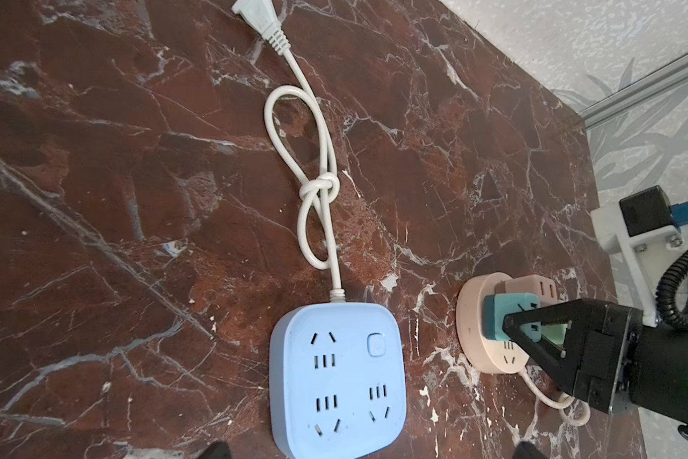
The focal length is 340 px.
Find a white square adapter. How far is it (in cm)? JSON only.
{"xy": [337, 373], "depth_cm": 23.0}
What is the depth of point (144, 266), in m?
0.201
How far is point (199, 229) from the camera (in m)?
0.223
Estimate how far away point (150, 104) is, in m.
0.220
